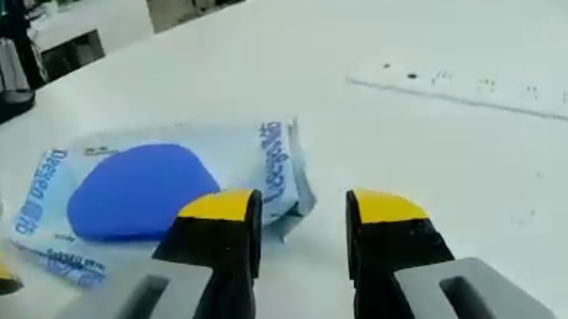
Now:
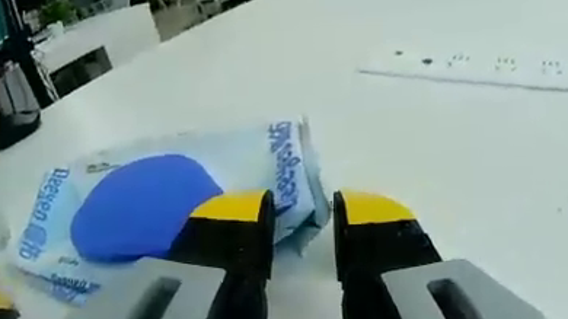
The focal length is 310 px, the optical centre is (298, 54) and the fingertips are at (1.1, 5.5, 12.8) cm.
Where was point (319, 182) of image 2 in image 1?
[305, 176]
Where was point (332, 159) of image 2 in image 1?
[318, 157]
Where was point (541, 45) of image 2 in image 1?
[525, 70]
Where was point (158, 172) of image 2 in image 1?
[154, 160]
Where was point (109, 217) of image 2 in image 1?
[106, 200]
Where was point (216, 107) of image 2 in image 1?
[211, 102]
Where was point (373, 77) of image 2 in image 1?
[361, 87]
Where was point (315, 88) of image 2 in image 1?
[306, 91]
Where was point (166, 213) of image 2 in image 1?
[161, 199]
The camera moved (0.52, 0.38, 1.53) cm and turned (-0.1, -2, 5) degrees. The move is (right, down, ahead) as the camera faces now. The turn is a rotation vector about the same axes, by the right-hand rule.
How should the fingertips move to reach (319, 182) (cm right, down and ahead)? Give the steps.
Match in image 1: (305, 176)
Lens distortion: small
Without the rotation = (305, 176) rotated by (0.1, 2, -5) degrees = (326, 174)
Parallax in y = 174 - 182 = -8 px, too small to triangulate
Estimated depth ≈ 14.0 cm
Right of the camera ≈ 1.0 cm
Down from the camera ≈ 6.2 cm
From the fingertips = (right, down, depth) - fingertips = (1.0, 6.2, 14.0) - (1.1, 5.5, 12.8) = (-0.1, 0.7, 1.2) cm
Would closing now pinch that exact spot? maybe
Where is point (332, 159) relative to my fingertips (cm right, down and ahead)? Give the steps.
Match in image 1: (318, 157)
Lens distortion: small
Without the rotation = (318, 157) rotated by (0.1, 2, -5) degrees = (338, 154)
Parallax in x = 338 - 332 = 6 px, too small to triangulate
Estimated depth ≈ 18.5 cm
Right of the camera ≈ 2.1 cm
Down from the camera ≈ 6.6 cm
From the fingertips = (right, down, depth) - fingertips = (2.1, 6.6, 18.5) - (1.1, 5.5, 12.8) = (1.0, 1.1, 5.7) cm
Would closing now pinch that exact spot? no
